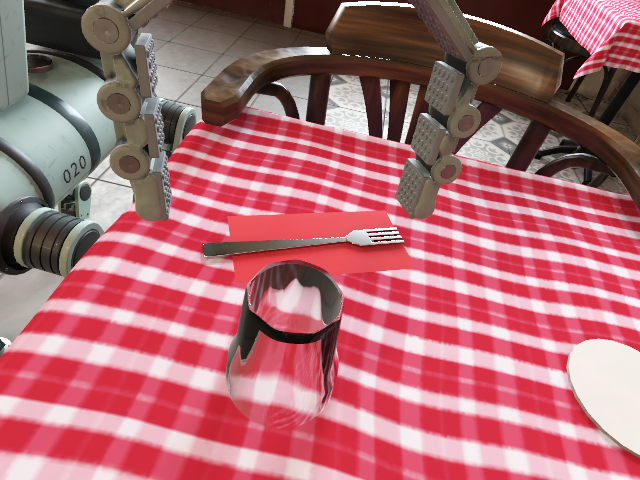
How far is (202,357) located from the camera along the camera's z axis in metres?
0.299

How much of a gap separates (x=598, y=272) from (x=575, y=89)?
2.810 m

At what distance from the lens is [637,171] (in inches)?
20.03

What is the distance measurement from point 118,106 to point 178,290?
0.211 metres

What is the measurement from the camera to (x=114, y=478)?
237 mm

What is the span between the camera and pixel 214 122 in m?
0.477

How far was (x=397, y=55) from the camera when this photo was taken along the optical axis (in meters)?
0.634

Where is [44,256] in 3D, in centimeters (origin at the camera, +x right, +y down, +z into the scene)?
(-38.0, 2.3, 57.3)

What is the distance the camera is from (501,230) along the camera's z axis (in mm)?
464

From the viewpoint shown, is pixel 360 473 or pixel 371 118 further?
pixel 371 118

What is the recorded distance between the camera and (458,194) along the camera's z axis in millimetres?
501

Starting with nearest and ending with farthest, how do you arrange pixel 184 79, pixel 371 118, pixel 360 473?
pixel 360 473, pixel 371 118, pixel 184 79

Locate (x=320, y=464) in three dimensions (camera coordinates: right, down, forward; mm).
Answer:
(0, 141, 260)

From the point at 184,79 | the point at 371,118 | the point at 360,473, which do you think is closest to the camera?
the point at 360,473

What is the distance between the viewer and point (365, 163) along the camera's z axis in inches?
20.40

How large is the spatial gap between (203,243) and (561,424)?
0.322 metres

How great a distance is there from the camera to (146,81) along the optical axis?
0.488ft

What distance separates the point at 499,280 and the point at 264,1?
3.088 m

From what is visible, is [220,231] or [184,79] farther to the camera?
[184,79]

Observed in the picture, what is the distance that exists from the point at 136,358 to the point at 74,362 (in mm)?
38

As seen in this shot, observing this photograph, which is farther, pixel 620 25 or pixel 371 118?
pixel 620 25

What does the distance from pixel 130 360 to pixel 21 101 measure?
0.573 meters

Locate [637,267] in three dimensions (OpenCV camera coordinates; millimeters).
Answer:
(348, 30, 455)
